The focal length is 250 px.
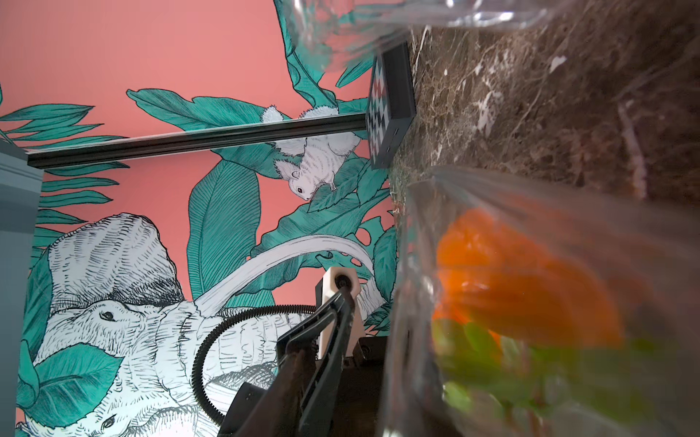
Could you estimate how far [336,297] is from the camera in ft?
0.47

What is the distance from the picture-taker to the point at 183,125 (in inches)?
24.49

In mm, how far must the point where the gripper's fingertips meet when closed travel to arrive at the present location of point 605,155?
137

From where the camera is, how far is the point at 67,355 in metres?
0.60

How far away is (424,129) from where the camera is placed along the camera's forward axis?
0.32m

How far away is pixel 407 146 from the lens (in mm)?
403

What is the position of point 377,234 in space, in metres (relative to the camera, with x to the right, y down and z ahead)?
(0.078, 0.024, 0.625)

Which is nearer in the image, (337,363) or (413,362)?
(337,363)

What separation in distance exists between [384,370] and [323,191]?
500mm

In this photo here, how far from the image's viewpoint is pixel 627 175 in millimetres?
99

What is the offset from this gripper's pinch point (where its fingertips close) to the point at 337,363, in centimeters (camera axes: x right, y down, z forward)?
(-0.5, 1.8, 3.5)

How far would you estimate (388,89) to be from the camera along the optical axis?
34.6 cm

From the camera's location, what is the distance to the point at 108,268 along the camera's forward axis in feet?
2.06

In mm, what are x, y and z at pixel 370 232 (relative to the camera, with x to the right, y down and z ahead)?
(61, 20, 627)

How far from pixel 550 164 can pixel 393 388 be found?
17.3 cm

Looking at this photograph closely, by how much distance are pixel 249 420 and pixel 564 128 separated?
177 mm

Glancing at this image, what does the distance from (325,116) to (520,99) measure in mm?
554

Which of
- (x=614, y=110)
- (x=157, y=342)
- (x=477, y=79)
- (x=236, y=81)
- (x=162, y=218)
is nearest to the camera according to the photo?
(x=614, y=110)

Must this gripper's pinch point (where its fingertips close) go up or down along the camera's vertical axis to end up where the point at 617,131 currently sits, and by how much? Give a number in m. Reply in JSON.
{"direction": "up", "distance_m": 0.087}

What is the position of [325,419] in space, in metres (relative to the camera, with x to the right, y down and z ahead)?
(-0.011, 0.098, 0.132)

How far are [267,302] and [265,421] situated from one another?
0.58 metres

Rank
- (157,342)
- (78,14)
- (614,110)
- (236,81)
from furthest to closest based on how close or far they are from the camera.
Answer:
(157,342) → (236,81) → (78,14) → (614,110)

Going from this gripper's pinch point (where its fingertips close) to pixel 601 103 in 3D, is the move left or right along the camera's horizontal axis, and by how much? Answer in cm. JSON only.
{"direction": "right", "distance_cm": 11.0}

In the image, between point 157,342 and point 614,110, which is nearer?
point 614,110

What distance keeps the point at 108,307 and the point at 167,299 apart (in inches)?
6.01

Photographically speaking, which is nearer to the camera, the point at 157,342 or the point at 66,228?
the point at 157,342

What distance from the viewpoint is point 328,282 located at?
9.43 inches
